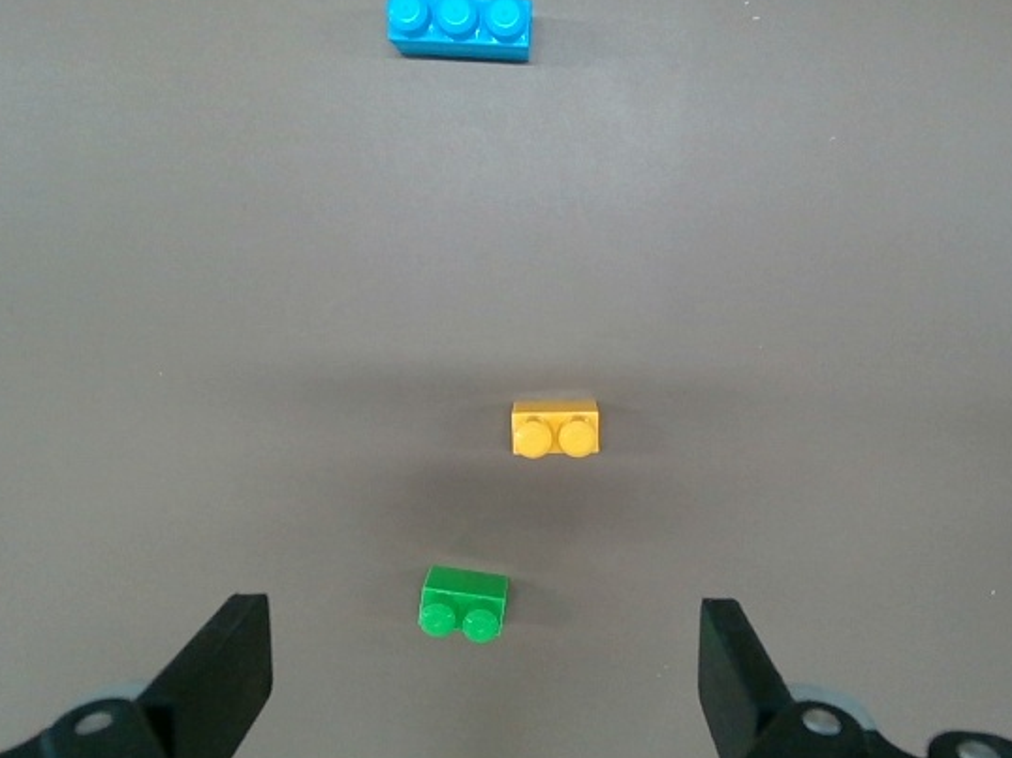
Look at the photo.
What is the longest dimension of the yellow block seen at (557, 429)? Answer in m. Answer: 0.063m
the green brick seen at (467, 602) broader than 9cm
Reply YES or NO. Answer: NO
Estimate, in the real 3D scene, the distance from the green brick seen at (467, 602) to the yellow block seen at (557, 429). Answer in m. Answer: 0.144m
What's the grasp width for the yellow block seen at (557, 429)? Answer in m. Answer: 0.040m
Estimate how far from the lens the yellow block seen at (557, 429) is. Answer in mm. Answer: 525mm
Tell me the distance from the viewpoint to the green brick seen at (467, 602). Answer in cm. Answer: 53.2cm
